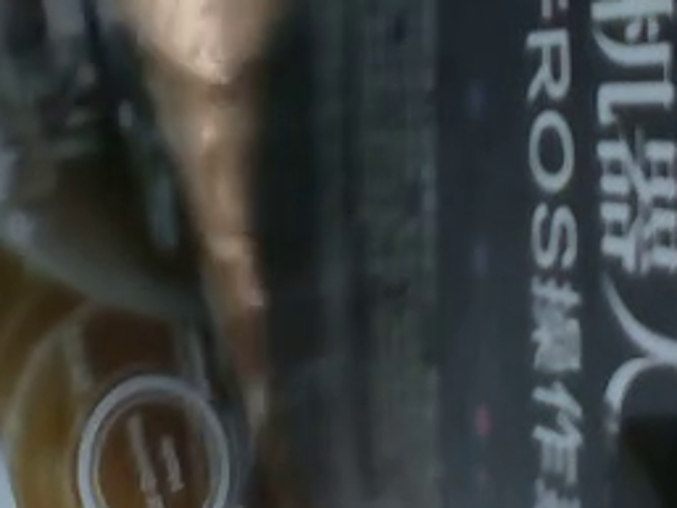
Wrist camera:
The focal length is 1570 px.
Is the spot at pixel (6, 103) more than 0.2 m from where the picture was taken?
Yep
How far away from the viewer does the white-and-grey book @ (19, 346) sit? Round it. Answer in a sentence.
It's roughly 0.32 m from the lens.
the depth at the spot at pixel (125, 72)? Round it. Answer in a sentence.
It's 0.34 m away.
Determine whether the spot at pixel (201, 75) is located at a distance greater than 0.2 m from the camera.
Yep
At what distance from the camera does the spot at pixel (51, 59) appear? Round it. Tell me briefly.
0.33 m from the camera.
